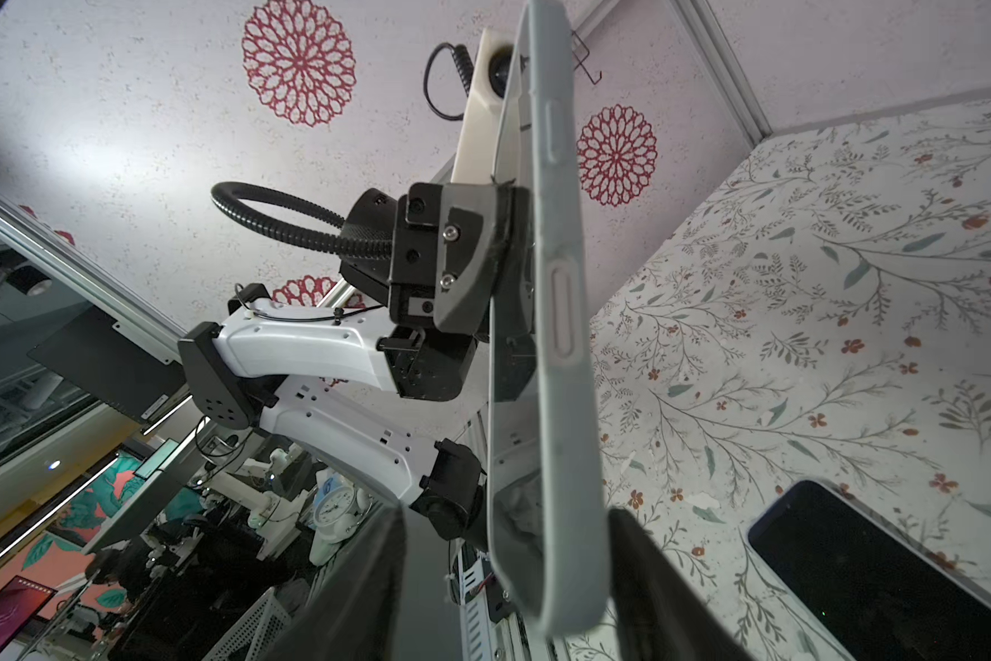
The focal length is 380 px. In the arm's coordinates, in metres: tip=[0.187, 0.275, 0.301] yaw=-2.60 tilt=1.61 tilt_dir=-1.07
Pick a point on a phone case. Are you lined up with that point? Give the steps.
Phone case: pixel (559, 367)
Where the gripper would land if lowered vertically: below the picture
Offset right in the picture ≈ 0.042 m
Offset up in the picture ≈ -0.010 m (measured parallel to the ground, though from here the point appears above the landing spot)
Picture right, in the arm's axes = (cos(yaw), sin(yaw)) = (cos(-2.60), sin(-2.60)) = (-0.857, -0.516)
Picture up, in the arm's axes = (-sin(yaw), cos(yaw)) = (0.516, -0.857)
Move = offset right × picture right + offset up × picture up = 0.042 × (-0.857, -0.516) + (-0.010) × (0.516, -0.857) = (-0.041, -0.013) m
New position = tip + move = (0.187, 0.275) + (-0.041, -0.013) = (0.146, 0.262) m
Length of the move = √((-0.041)² + (-0.013)²) = 0.043 m
Lined up (within 0.02 m)? 0.043 ≥ 0.02, so no
